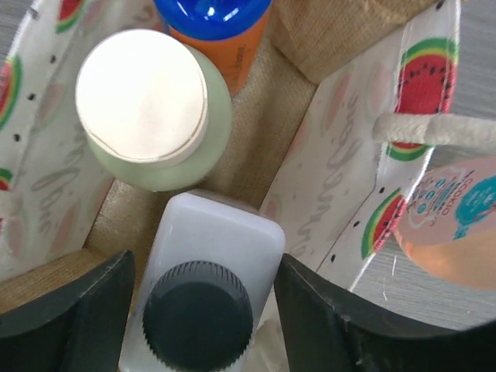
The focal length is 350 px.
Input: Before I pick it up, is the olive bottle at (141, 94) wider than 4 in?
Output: no
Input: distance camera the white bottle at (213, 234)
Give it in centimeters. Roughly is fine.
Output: Along the camera's viewing axis, the white bottle at (213, 234) is 12 cm out.
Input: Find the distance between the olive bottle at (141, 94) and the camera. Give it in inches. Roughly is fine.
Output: From the viewpoint of this photo, the olive bottle at (141, 94) is 5 in away.
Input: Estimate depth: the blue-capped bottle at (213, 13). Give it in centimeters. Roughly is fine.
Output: The blue-capped bottle at (213, 13) sits 14 cm from the camera.
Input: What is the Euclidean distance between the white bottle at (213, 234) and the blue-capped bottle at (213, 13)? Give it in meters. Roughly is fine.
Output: Straight-line distance, the white bottle at (213, 234) to the blue-capped bottle at (213, 13): 0.09 m.
